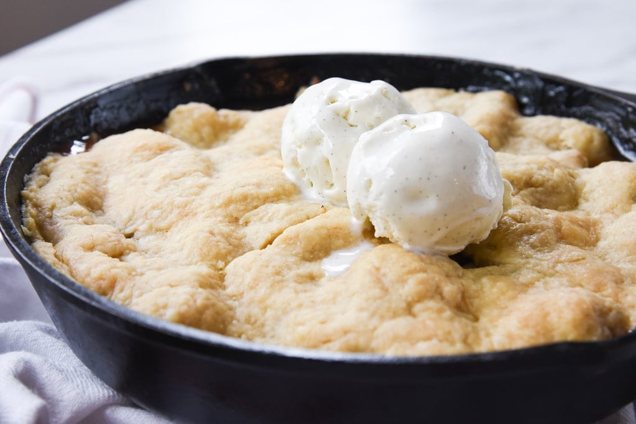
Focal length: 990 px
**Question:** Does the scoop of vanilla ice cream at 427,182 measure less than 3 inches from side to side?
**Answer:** Yes.

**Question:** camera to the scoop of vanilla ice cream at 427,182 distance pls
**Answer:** 345 millimetres.

